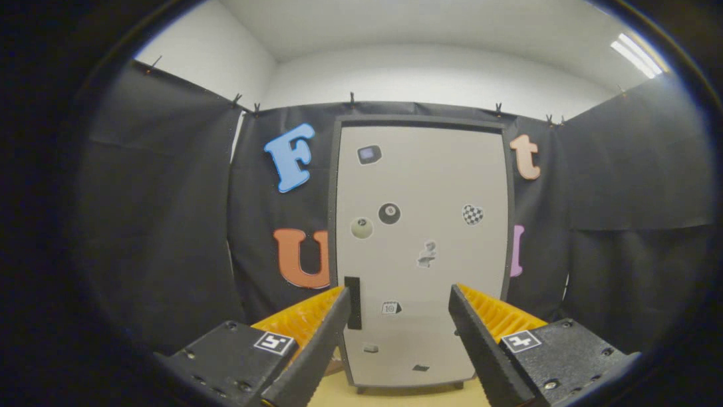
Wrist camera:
The depth of pixel (497, 142) is 405 millimeters.
The depth of pixel (472, 238) is 390 millimeters.
The camera sees pixel (443, 66) at a depth of 1352 millimeters.
